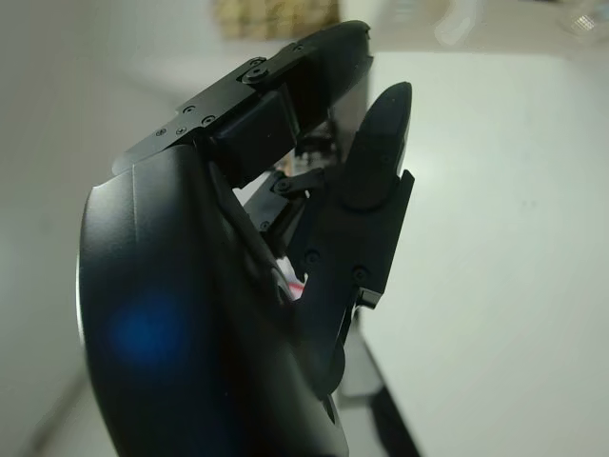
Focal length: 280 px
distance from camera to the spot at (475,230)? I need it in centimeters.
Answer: Around 32.8 centimeters.
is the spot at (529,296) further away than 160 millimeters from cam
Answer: Yes.
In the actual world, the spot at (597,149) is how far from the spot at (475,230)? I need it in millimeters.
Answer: Around 154 millimeters.
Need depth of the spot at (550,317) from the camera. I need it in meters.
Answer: Around 0.251 meters.
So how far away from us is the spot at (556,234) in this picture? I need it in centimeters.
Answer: Around 23.1 centimeters.
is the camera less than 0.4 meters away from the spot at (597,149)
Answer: Yes.
